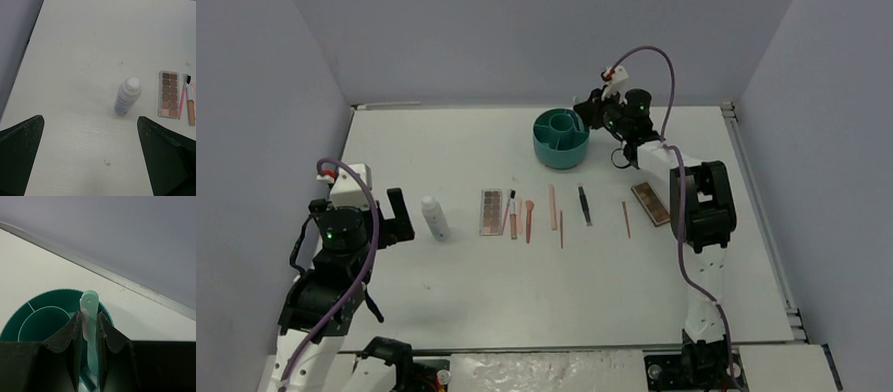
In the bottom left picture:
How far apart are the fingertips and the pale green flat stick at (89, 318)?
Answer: 4 mm
